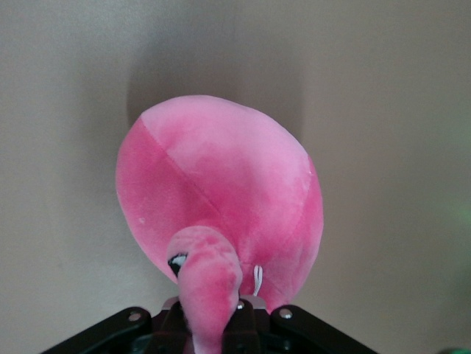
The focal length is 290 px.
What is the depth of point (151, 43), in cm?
23.5
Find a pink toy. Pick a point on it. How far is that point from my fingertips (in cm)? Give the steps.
Where the fingertips would meet: at (218, 282), depth ≈ 16.4 cm
Pink toy: at (219, 197), depth ≈ 15.1 cm
Forward = object depth − fingertip depth = 15.1 − 16.4 = -1.3 cm
Right of the fingertips ≈ 0.2 cm
Down from the fingertips ≈ -5.0 cm
Total distance = √(forward² + right² + down²) = √((-1.3)² + 0.2² + (-5.0)²) = 5.2 cm
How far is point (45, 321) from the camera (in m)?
0.310
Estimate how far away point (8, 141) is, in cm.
23.3
